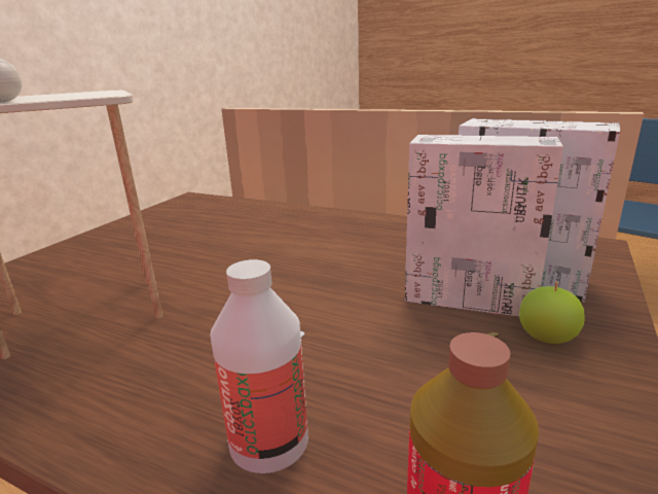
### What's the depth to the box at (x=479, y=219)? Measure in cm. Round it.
~50cm

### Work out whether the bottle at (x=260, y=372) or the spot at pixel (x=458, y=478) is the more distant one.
The bottle at (x=260, y=372)

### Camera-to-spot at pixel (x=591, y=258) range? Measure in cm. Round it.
~53cm

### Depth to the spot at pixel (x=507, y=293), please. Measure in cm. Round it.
~52cm

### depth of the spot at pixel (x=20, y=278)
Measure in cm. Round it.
~68cm

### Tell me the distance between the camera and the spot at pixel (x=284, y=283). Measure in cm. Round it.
~63cm

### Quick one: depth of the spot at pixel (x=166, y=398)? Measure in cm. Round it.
~42cm

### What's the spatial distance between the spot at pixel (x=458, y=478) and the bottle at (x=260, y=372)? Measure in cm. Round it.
~14cm

